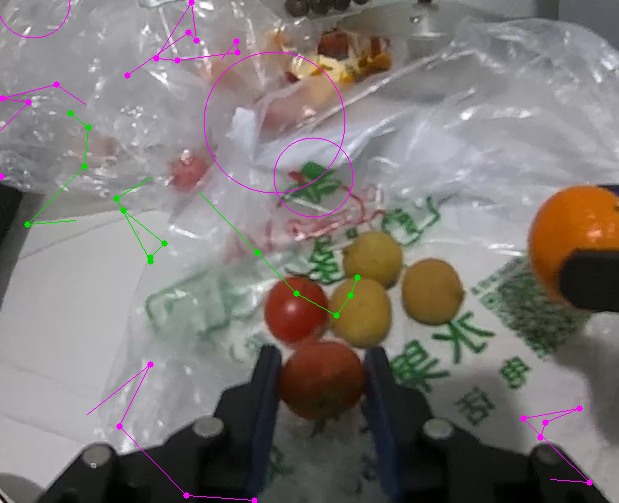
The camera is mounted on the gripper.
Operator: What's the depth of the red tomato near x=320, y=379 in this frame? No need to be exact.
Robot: Roughly 106 mm.
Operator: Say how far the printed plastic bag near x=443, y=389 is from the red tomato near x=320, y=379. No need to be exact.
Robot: Roughly 53 mm.
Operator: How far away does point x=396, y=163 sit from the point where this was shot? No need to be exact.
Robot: Roughly 182 mm.
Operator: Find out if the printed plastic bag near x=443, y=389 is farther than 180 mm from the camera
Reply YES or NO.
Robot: NO.
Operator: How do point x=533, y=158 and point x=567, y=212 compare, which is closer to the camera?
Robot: Point x=567, y=212.
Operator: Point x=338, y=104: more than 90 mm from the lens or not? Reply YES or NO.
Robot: YES.
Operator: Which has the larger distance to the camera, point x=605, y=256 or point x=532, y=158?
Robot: Point x=532, y=158.
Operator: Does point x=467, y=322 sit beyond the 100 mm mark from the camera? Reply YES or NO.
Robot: YES.
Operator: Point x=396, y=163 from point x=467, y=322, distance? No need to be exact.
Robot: Roughly 86 mm.
